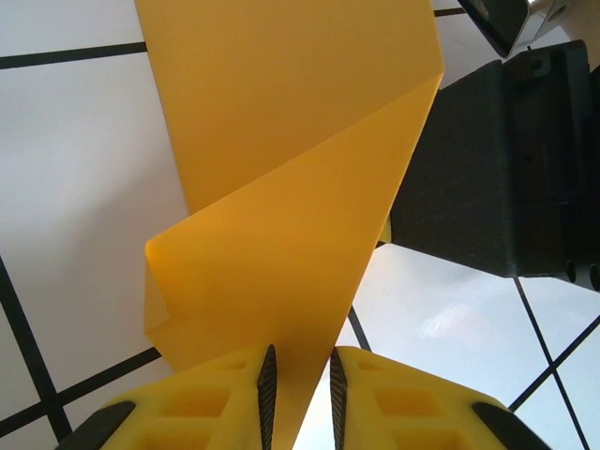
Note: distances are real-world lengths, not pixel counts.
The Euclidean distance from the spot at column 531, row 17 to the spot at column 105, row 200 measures one hundred fifty-four millimetres.
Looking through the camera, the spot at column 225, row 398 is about sixty-nine millimetres away.
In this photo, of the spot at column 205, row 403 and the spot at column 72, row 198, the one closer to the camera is the spot at column 205, row 403.
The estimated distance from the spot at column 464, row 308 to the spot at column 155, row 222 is one hundred forty-two millimetres.
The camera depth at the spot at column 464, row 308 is one hundred seventy-five millimetres.
